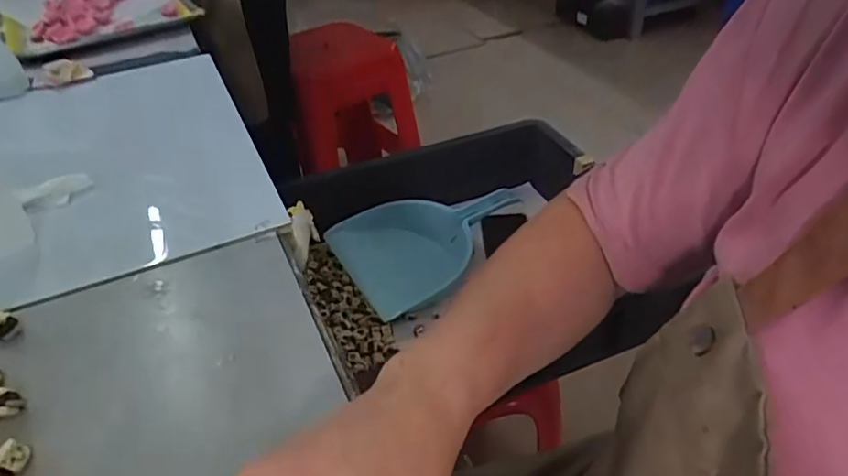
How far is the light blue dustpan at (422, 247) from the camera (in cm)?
91.3
